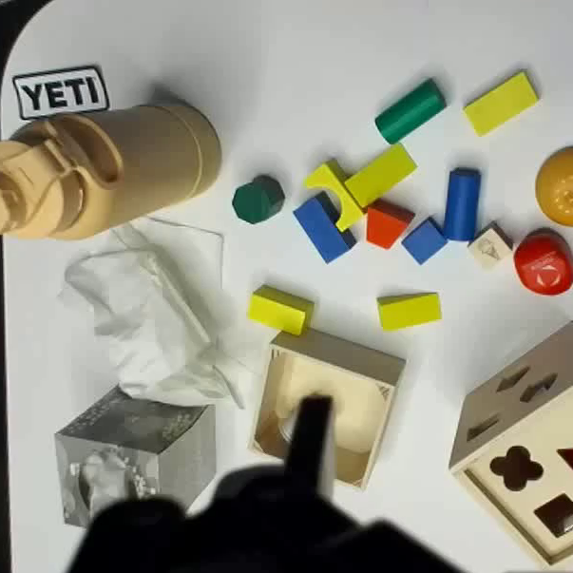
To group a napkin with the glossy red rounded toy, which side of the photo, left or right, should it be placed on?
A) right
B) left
A
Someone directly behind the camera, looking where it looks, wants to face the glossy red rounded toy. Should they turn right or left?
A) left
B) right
B
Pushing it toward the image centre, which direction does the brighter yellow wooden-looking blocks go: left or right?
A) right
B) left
B
